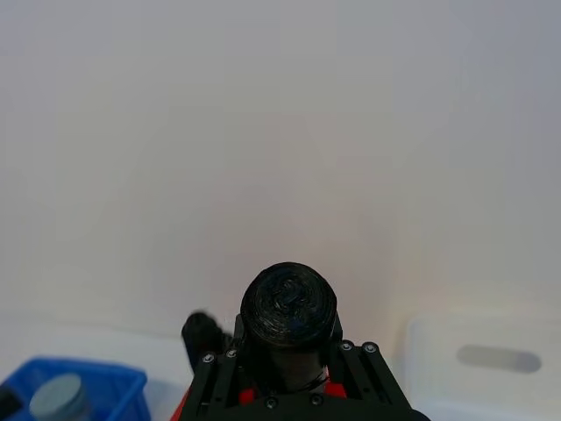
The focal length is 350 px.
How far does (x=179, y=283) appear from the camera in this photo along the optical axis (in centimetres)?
51.0

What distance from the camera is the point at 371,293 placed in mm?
429

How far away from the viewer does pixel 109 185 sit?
1.543 ft

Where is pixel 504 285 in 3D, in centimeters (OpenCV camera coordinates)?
(25.1, 8.3, 37.9)

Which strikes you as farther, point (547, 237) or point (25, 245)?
point (25, 245)

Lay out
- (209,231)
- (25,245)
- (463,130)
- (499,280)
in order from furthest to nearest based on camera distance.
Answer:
(25,245)
(209,231)
(499,280)
(463,130)

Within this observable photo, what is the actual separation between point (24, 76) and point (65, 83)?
2.49 inches

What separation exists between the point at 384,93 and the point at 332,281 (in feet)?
0.76

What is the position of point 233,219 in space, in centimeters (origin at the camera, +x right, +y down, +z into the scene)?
(-5.6, 1.1, 43.9)

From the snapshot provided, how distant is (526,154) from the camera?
32.0 cm

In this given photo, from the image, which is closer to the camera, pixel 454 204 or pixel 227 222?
pixel 454 204

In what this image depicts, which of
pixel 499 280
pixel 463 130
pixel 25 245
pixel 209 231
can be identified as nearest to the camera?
pixel 463 130

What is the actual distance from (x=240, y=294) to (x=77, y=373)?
224 millimetres

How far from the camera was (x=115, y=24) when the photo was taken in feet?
1.24

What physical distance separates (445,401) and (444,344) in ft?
0.26

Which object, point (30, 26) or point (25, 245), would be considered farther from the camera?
point (25, 245)

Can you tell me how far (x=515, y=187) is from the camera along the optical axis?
33.4 cm

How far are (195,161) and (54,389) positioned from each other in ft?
0.99

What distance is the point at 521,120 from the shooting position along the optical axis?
310mm

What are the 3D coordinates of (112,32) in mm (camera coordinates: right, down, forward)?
(-185, -200, 384)

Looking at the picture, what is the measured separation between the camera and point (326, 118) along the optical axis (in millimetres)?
357

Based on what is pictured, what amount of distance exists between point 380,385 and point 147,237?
0.43m

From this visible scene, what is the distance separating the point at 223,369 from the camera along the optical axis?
5.19 inches
